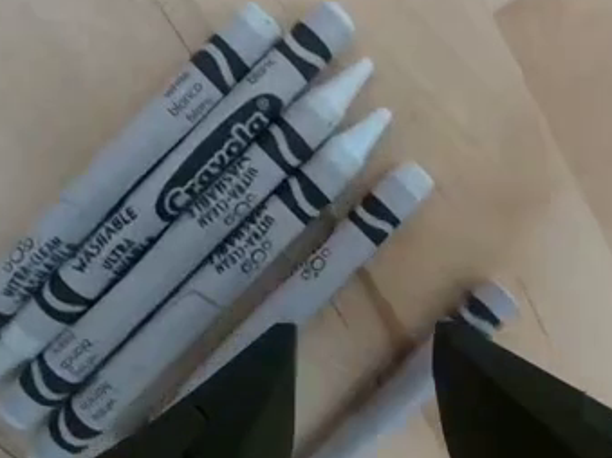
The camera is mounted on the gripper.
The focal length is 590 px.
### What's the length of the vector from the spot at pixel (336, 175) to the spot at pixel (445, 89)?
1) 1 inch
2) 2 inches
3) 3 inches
1

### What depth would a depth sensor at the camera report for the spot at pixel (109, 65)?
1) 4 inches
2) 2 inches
1

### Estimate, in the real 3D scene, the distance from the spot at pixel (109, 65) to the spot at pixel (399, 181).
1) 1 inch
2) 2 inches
2

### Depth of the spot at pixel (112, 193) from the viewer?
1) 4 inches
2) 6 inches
1

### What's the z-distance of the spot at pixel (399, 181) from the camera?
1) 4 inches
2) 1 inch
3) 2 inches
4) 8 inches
1

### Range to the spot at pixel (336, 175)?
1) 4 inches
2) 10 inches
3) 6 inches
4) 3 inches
1

